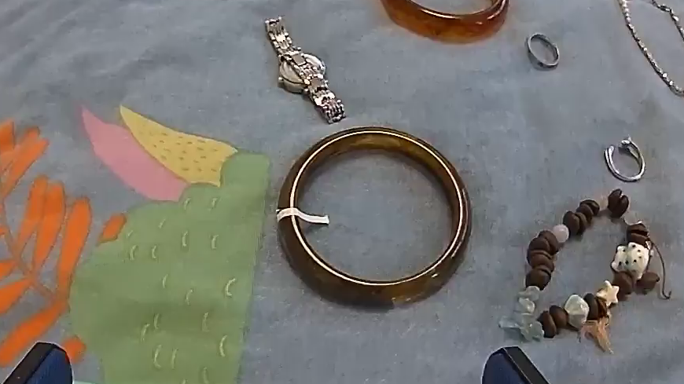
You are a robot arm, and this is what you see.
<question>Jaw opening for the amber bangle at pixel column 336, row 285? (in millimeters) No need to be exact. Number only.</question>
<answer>75</answer>
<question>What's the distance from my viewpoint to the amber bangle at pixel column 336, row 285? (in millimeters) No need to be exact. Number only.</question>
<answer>174</answer>
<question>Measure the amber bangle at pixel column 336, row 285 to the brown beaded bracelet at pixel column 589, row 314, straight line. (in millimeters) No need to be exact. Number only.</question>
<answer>102</answer>
